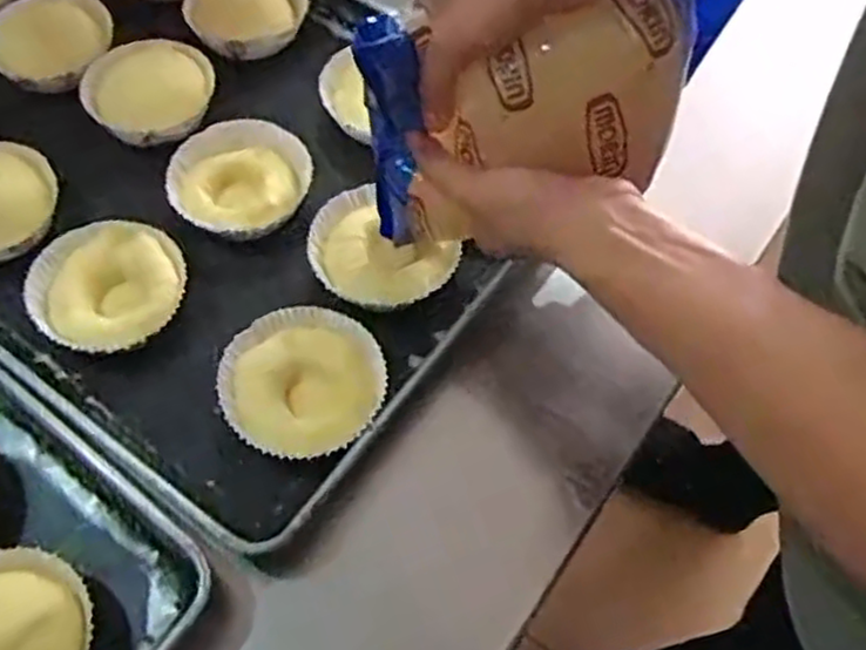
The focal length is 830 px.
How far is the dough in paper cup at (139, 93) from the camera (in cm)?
63.8
